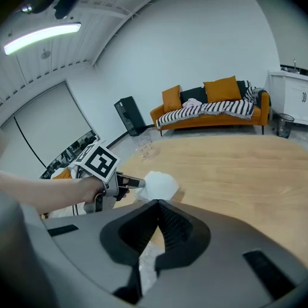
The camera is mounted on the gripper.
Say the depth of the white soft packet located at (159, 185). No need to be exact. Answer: Its depth is about 0.3 m.
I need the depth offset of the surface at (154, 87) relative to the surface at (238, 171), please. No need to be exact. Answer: The surface at (154, 87) sits 1.5 m further back.
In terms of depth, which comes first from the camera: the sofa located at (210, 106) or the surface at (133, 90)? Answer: The sofa located at (210, 106) is closer to the camera.
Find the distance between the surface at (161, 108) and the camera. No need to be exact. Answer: I'd estimate 1.6 m.
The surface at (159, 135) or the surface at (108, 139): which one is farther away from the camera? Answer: Probably the surface at (108, 139).
